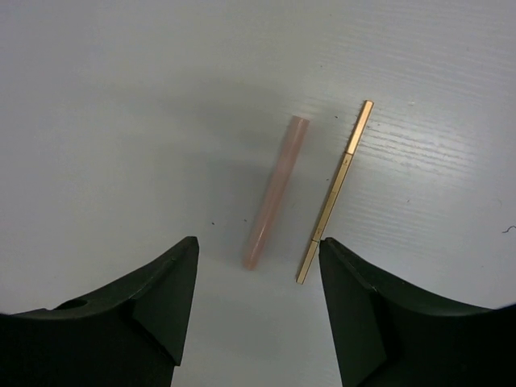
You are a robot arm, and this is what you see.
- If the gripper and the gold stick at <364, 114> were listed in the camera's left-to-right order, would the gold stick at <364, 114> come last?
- Yes.
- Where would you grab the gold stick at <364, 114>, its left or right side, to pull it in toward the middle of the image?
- Left.
